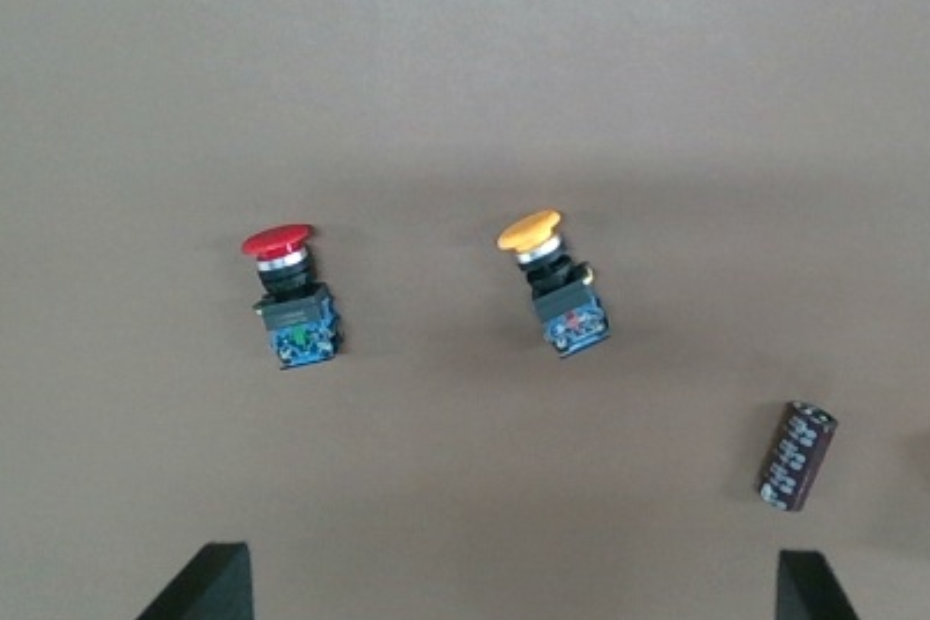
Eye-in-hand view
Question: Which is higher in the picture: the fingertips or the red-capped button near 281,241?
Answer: the red-capped button near 281,241

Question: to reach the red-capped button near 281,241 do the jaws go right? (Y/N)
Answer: N

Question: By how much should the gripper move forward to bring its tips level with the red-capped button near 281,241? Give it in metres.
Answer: 0.341 m

